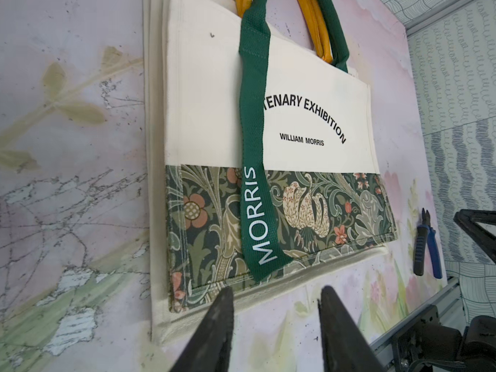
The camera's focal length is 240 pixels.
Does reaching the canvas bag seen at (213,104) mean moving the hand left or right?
left
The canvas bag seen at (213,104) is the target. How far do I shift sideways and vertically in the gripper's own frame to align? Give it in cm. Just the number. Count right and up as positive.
-5.9, 3.2
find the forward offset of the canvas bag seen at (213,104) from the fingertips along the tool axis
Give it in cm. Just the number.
16.4
